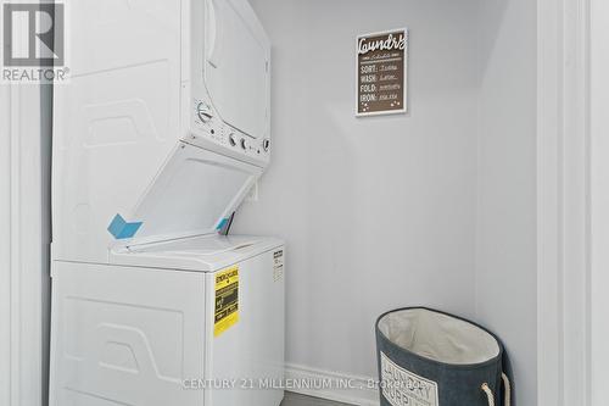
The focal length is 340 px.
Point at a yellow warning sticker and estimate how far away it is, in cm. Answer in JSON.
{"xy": [225, 300], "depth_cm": 112.7}
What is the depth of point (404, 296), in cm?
159.5
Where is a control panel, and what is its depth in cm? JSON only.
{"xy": [227, 133], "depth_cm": 128.8}
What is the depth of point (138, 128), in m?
1.146
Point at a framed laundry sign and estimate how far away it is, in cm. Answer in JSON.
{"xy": [383, 73], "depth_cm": 162.6}
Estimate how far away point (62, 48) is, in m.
1.286
